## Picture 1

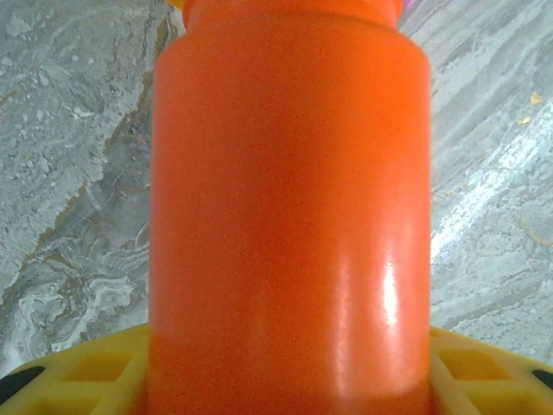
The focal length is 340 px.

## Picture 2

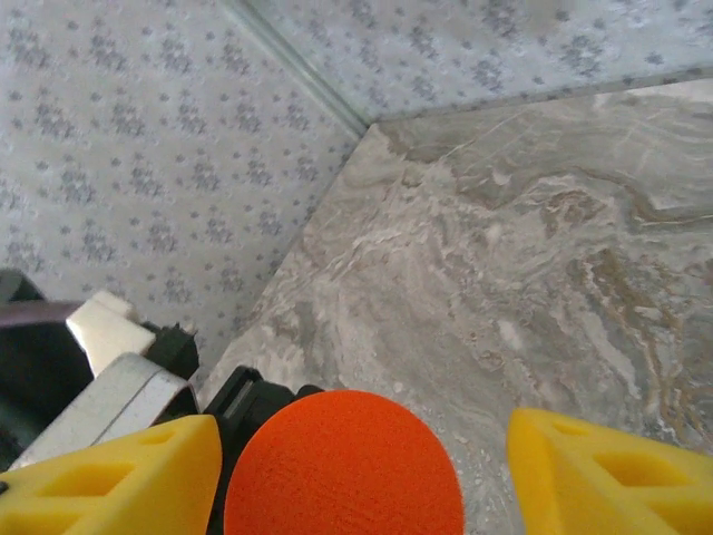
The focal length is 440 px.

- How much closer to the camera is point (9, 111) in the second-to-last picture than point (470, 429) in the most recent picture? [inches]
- 7.0 inches
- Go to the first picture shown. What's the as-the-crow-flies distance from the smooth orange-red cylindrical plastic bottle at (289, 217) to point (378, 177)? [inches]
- approximately 0.6 inches
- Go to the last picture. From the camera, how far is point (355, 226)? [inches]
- approximately 23.7 inches
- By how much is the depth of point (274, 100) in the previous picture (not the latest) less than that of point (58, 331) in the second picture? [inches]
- 4.6 inches
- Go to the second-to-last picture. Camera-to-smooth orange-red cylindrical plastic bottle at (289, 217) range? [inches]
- approximately 2.1 inches
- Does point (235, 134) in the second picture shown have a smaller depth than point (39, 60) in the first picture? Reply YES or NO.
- NO
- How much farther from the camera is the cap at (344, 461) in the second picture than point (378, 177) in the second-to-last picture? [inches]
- 1.6 inches
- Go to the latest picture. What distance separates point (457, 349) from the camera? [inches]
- approximately 14.8 inches
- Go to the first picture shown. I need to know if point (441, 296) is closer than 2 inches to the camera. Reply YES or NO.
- NO
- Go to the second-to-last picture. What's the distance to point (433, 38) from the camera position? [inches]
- approximately 4.7 inches
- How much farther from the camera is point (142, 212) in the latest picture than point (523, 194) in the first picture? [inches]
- 20.1 inches
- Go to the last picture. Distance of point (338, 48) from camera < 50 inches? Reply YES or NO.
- YES
